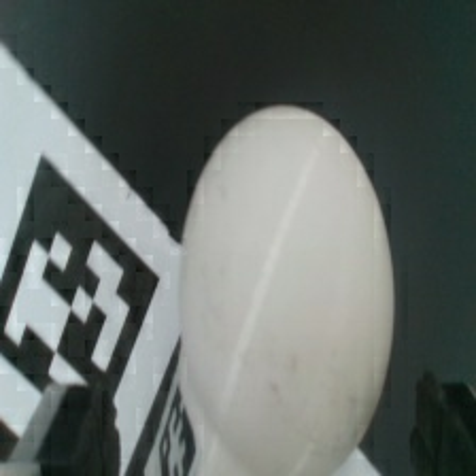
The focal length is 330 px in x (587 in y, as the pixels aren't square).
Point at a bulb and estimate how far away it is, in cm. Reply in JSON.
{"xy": [285, 300], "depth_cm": 7.4}
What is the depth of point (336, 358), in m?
0.075
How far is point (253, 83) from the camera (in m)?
0.121
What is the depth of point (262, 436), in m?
0.078
